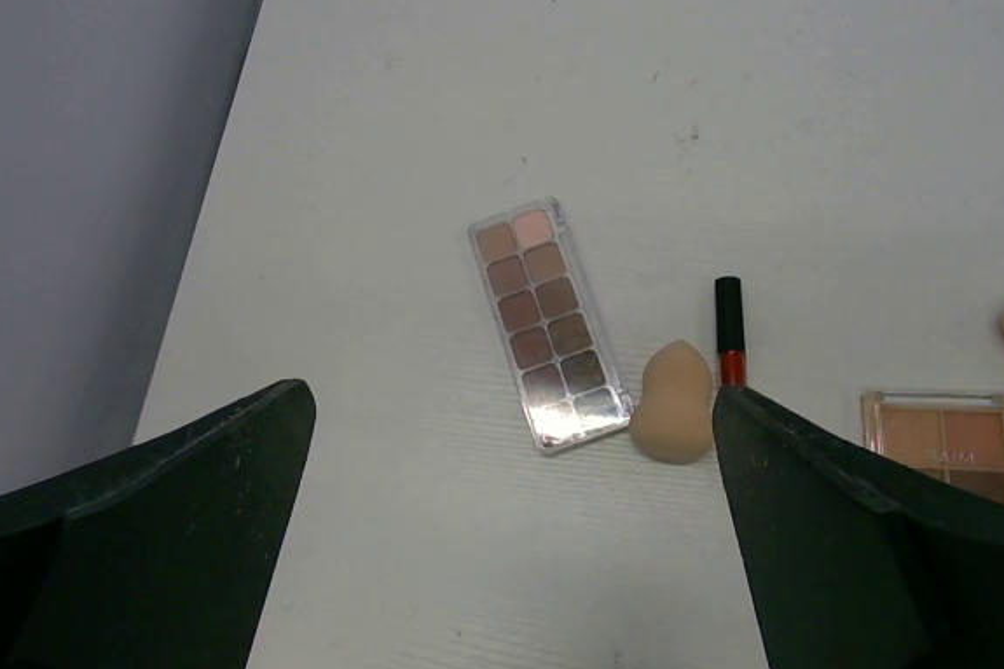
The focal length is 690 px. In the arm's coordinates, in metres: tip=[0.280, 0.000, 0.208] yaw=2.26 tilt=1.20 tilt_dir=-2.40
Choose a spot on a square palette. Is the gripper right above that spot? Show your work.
Square palette: pixel (961, 437)
Going straight down, the gripper lands at: (578, 477)
Gap right in the picture ≈ 0.175 m
Gap up in the picture ≈ 0.015 m
Picture right, in the arm's axes = (cos(yaw), sin(yaw)) = (cos(2.26), sin(2.26)) = (-0.636, 0.772)
Picture up, in the arm's axes = (-sin(yaw), cos(yaw)) = (-0.772, -0.636)
Move = gap right · picture right + gap up · picture up = 0.175 · (-0.636, 0.772) + 0.015 · (-0.772, -0.636) = (-0.123, 0.126) m
New position = tip + move = (0.280, 0.000) + (-0.123, 0.126) = (0.157, 0.126) m
Distance to move = √((-0.123)² + 0.126²) = 0.176 m
Lined up (within 0.02 m)? 0.176 ≥ 0.02, so no
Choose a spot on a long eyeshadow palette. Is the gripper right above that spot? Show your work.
Long eyeshadow palette: pixel (547, 317)
Going straight down, the gripper lands at: (578, 477)
Gap right in the picture ≈ -0.015 m
Gap up in the picture ≈ 0.081 m
Picture right, in the arm's axes = (cos(yaw), sin(yaw)) = (cos(2.26), sin(2.26)) = (-0.636, 0.772)
Picture up, in the arm's axes = (-sin(yaw), cos(yaw)) = (-0.772, -0.636)
Move = gap right · picture right + gap up · picture up = -0.015 · (-0.636, 0.772) + 0.081 · (-0.772, -0.636) = (-0.053, -0.063) m
New position = tip + move = (0.280, 0.000) + (-0.053, -0.063) = (0.227, -0.063) m
Distance to move = √((-0.053)² + (-0.063)²) = 0.082 m
Lined up (within 0.02 m)? 0.082 ≥ 0.02, so no
